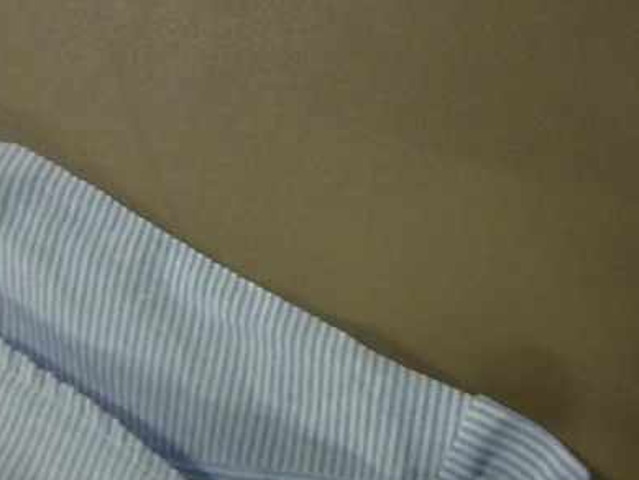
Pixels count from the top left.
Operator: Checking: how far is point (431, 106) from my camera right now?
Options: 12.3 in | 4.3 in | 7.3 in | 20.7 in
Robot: 7.3 in
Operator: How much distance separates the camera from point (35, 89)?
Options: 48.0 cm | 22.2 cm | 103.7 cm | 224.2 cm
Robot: 22.2 cm
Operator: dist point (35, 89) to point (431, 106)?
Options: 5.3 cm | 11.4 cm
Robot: 11.4 cm
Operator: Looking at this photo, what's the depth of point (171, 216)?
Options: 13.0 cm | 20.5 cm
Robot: 20.5 cm
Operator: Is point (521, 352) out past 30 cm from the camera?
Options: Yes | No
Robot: No
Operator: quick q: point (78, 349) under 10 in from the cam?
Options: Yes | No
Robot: Yes
